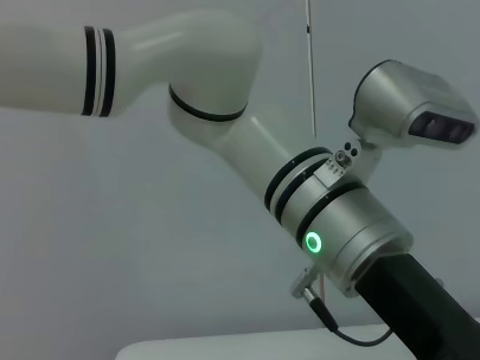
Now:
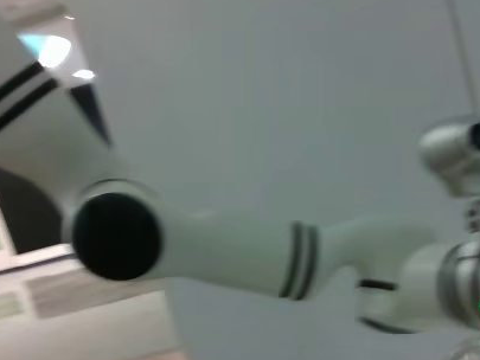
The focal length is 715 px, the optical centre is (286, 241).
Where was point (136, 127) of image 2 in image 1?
out of view
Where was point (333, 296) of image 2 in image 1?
[132, 207]
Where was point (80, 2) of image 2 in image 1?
out of view
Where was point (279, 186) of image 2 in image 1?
hidden
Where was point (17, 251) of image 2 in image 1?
out of view
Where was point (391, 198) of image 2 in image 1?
hidden
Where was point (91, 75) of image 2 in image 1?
out of view
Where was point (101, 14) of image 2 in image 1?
out of view
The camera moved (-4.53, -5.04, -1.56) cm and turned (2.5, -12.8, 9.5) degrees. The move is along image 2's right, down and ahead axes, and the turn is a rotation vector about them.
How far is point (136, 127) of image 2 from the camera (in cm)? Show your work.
Same point in image 1: out of view, so can't triangulate
Depth ~ 77.7 cm
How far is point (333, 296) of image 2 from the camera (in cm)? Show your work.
Same point in image 1: (132, 207)
Lens distortion: small
Without the rotation = (132, 207) rotated by (-2.5, 12.8, -9.5) degrees = (293, 251)
Parallax in y = 251 - 296 = -45 px
Pixels from centre = 251 - 241 = 10 px
Depth = (focal length * move down - pixels from centre * move ahead) / parallax = (715 * (-5.04) - 10 * (-1.56)) / (-45) = (-3603.6 - (-15.6)) / (-45) = -3588 / (-45) = 79.7 cm
